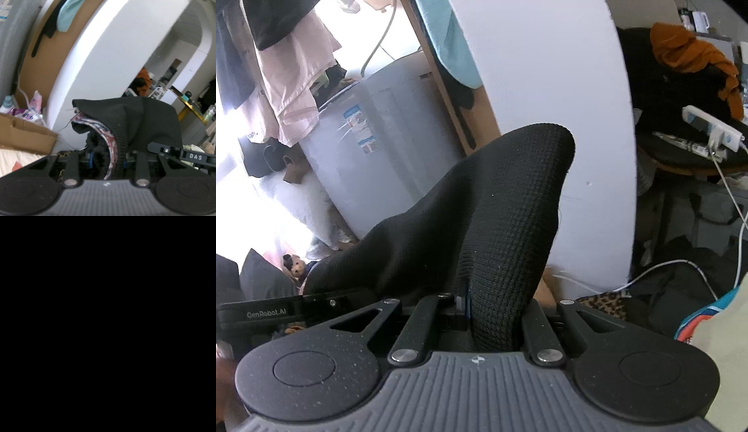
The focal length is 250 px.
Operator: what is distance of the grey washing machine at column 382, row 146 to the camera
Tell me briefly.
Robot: Depth: 0.638m.
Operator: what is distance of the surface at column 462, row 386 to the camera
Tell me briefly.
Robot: Depth: 0.046m.
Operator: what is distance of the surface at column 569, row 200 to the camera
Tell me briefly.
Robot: Depth: 0.478m.
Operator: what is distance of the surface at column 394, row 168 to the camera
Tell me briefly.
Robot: Depth: 0.681m.
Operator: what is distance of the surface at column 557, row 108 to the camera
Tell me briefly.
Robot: Depth: 0.364m.
